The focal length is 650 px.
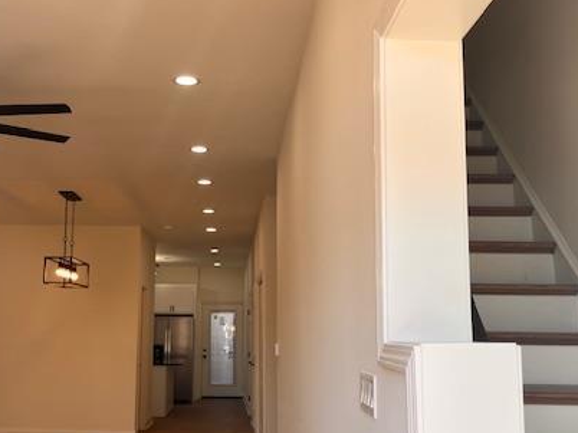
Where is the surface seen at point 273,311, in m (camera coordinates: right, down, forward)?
(-0.16, 0.99, 6.71)

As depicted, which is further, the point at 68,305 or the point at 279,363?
the point at 68,305

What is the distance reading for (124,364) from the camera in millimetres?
8143

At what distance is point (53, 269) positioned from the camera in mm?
8202

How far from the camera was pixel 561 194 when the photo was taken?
3200 mm

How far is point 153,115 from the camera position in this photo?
4312 millimetres

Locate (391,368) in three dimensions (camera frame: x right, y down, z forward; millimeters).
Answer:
(226, 338, 1440)

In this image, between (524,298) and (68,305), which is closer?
(524,298)

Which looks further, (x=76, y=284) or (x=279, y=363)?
(x=76, y=284)

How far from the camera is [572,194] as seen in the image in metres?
3.07

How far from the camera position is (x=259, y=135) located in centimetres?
478

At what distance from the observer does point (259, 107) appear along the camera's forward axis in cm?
419

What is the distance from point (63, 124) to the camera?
175 inches

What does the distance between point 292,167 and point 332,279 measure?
1.73 metres

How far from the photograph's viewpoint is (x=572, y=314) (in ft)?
9.74

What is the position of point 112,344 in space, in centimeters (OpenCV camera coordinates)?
(-229, 166, 819)

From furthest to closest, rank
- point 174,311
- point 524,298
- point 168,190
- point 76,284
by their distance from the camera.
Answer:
point 174,311 > point 76,284 > point 168,190 > point 524,298

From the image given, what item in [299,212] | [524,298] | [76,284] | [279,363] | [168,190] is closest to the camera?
[524,298]

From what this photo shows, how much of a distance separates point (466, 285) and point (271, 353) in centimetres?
544

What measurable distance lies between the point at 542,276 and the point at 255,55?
182 centimetres

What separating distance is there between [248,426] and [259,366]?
2.20 meters

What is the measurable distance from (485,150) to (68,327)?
20.1ft

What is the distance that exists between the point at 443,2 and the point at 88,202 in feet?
19.9
